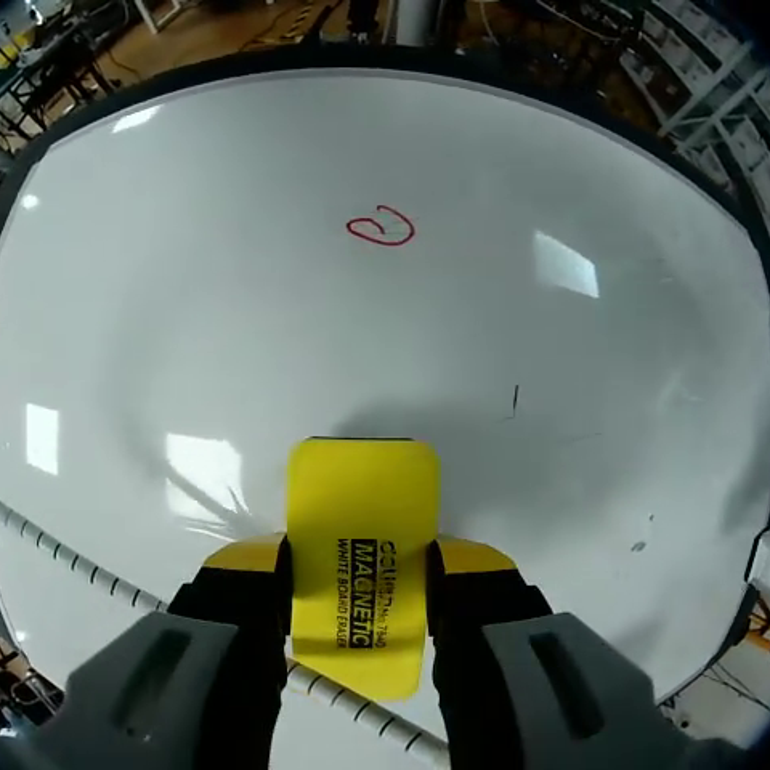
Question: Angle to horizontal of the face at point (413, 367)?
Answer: 0 deg

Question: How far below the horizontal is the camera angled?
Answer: 84 deg

